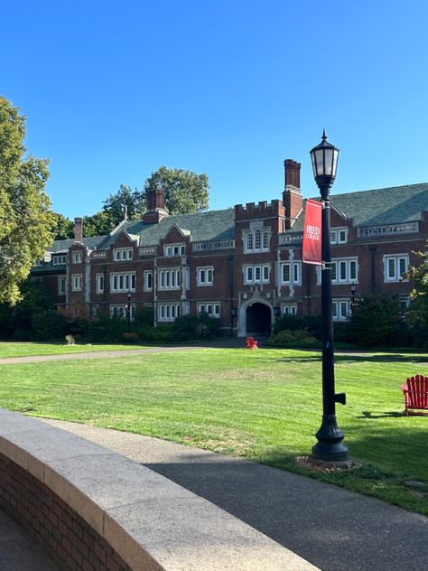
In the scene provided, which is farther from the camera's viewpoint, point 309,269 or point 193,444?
point 309,269

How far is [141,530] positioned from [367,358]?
24.9 m

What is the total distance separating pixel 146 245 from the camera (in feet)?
174

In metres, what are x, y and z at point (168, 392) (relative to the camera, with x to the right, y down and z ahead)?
(-1.10, 2.57, 13.64)

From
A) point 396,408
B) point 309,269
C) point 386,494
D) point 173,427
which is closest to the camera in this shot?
point 386,494

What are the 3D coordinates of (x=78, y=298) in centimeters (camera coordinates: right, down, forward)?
(-1354, 130, 5656)

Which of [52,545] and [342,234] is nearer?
[52,545]

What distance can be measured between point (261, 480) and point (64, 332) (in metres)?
47.3

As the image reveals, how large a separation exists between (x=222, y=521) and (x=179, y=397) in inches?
382

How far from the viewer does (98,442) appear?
798 cm

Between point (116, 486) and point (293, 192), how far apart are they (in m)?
43.4

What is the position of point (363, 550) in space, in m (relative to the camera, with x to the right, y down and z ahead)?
(1.15, 2.05, 4.39)

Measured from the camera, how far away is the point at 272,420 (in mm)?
9859

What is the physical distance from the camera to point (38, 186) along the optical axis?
135 ft

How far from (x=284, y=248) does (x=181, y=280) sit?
34.1 feet

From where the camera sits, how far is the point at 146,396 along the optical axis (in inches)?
511

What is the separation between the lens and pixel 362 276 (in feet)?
133

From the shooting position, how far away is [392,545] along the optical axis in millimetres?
4500

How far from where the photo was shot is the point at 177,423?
9.48 metres

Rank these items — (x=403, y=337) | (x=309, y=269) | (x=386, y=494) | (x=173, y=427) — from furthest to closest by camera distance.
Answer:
(x=309, y=269)
(x=403, y=337)
(x=173, y=427)
(x=386, y=494)

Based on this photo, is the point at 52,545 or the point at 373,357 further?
the point at 373,357

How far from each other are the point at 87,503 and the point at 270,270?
41.5 meters

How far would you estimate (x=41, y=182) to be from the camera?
4109cm
